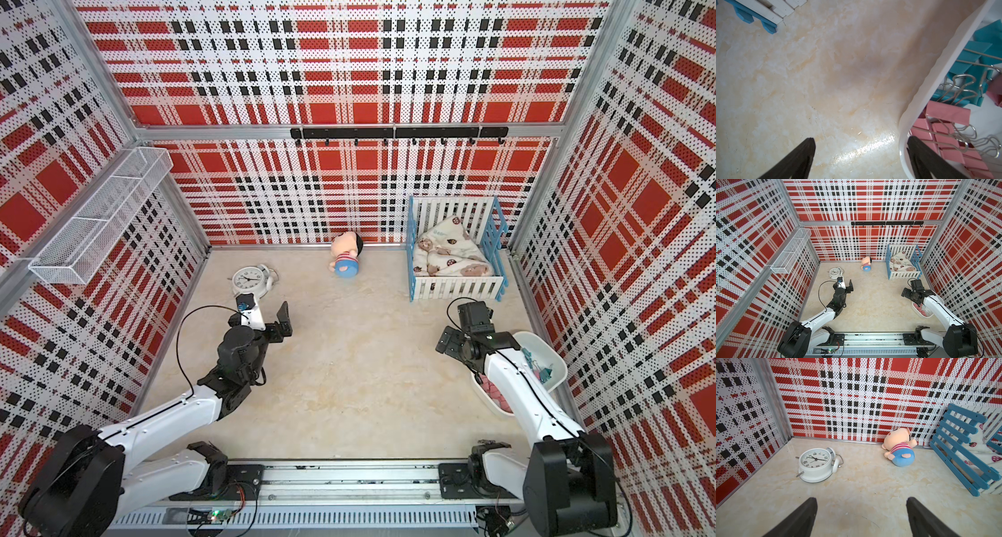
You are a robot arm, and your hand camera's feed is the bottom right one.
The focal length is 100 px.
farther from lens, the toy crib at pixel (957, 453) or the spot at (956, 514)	toy crib at pixel (957, 453)
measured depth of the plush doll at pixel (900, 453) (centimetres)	37
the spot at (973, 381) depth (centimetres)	42
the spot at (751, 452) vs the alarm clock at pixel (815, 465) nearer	alarm clock at pixel (815, 465)
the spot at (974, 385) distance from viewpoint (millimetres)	423
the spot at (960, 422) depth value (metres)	0.40
